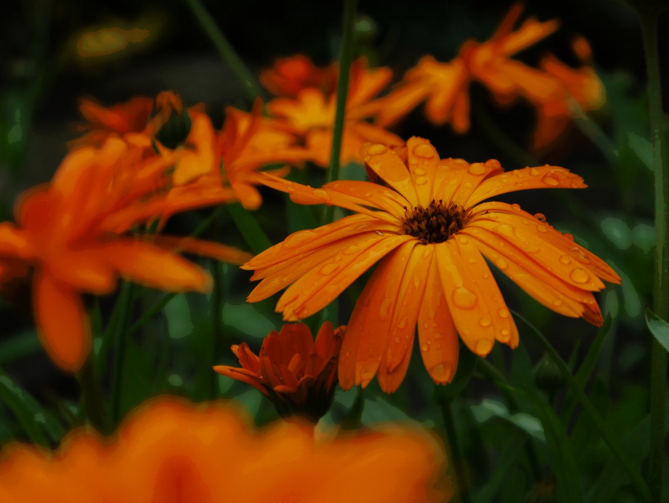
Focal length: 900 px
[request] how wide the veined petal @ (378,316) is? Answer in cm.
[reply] 0.6
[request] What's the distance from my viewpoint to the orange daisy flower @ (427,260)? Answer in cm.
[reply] 16.8
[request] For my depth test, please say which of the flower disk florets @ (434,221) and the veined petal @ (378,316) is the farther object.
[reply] flower disk florets
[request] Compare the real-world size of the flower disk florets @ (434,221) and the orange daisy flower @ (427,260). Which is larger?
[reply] orange daisy flower
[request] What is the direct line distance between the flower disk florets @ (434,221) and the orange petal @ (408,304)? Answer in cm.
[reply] 3.2
